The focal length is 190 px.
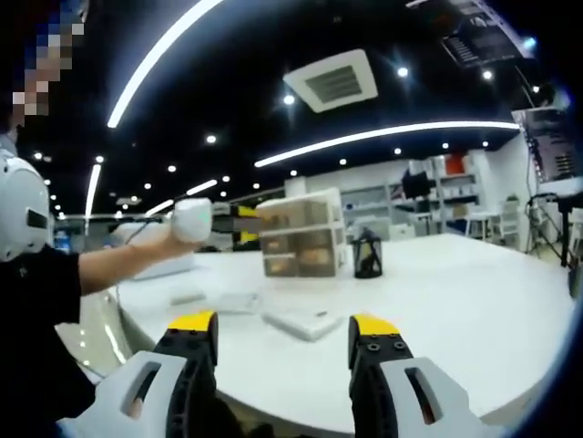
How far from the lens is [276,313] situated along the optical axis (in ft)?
0.96

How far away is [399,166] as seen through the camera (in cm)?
452.5

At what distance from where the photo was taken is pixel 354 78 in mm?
1609

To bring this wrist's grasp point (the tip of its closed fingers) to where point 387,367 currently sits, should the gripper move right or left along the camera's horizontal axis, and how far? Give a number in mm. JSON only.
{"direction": "right", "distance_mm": 27}

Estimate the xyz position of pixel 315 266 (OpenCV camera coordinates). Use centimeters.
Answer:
(7.8, 11.0, 50.9)

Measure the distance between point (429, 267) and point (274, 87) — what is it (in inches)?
105.01

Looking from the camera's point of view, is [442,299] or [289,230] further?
[289,230]

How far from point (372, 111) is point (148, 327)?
3.69m

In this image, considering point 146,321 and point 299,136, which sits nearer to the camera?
point 146,321

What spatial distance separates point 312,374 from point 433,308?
0.21 m

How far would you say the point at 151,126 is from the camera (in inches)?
90.17

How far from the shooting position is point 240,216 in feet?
1.33

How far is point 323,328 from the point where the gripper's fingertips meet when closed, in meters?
0.13

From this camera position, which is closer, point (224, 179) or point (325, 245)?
point (325, 245)

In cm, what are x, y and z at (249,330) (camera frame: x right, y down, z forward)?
(-5.8, 16.0, 26.1)

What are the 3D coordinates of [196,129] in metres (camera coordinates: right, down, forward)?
(-1.574, -1.689, 2.784)

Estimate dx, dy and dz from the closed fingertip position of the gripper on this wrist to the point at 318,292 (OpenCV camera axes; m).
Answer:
(0.059, 0.092, 0.282)

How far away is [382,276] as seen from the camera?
1.422 ft

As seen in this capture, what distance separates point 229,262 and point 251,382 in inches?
40.01

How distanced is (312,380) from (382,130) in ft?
13.00

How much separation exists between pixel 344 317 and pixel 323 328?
0.181 feet

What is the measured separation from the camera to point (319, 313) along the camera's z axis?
0.899 ft

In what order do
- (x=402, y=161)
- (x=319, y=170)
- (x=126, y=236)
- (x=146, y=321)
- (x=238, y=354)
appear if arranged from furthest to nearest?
(x=319, y=170)
(x=402, y=161)
(x=126, y=236)
(x=146, y=321)
(x=238, y=354)

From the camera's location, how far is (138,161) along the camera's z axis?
3182 mm

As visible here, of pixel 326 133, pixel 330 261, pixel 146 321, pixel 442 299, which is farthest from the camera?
pixel 326 133

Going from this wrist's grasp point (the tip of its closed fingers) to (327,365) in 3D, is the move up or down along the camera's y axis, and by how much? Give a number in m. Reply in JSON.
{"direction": "down", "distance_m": 0.090}

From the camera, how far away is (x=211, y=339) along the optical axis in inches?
3.18
